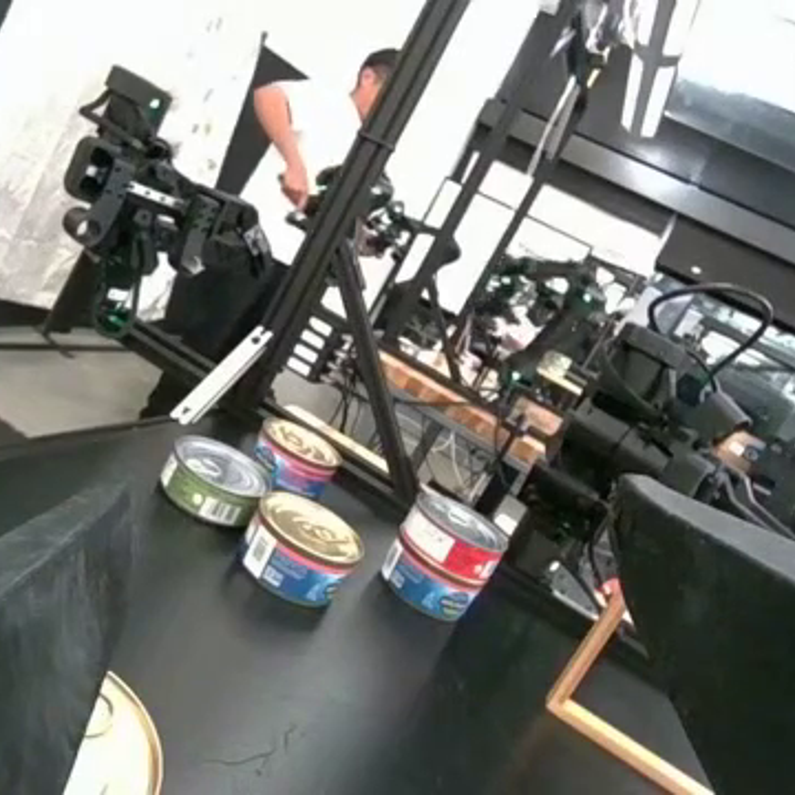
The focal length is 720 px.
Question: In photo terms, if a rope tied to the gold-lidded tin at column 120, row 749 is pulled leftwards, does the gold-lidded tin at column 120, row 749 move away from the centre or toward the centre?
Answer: away from the centre

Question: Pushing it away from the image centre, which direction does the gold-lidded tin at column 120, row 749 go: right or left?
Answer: left

